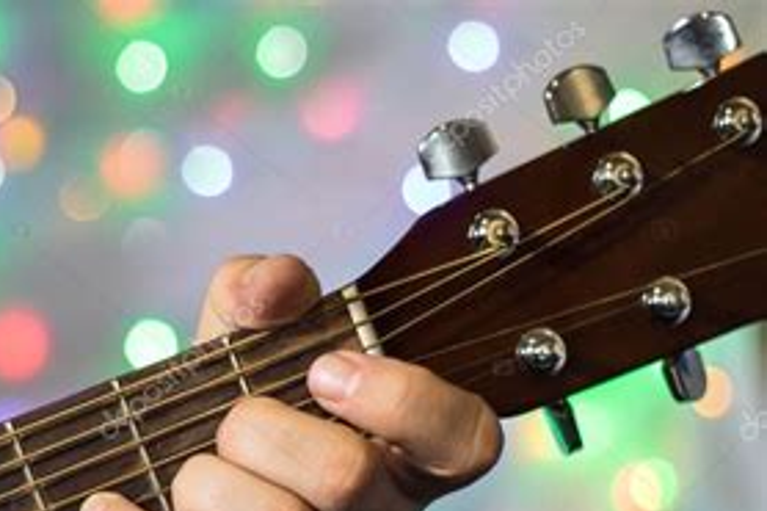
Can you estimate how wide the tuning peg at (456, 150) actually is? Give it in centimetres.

2.1

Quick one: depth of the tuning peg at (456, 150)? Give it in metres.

0.817

